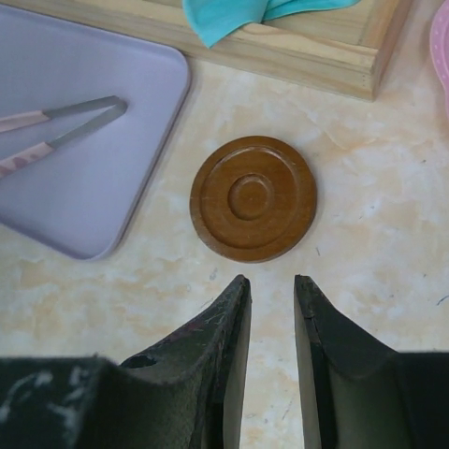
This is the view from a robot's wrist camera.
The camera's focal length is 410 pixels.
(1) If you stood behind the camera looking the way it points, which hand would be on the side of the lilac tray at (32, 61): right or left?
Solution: Left
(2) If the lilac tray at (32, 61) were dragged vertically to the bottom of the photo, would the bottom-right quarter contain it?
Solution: No
